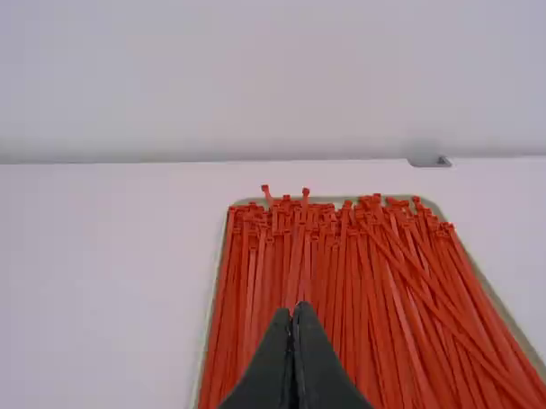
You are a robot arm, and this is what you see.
| hand-frame displacement to the heaped tray at x=532, y=355 | 7.7 inches to the right; 6.6 inches down; 5.0 inches forward |
